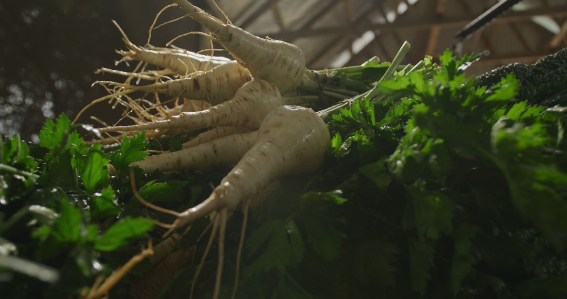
Q1. What's the z-distance of the white parsnip root at (222, 112) from the camera?
A1. 538 millimetres.

Q2. The point at (228, 72) nearer to the lens than the point at (451, 109)? (yes/no)
A2. No.

Q3. Measure the straight-line distance from the point at (451, 109) to the white parsnip root at (222, 112).
A3. 246 millimetres.

Q4. Tell me whether the point at (537, 166) is closer to the camera than the point at (189, 163). (yes/no)
A4. Yes.

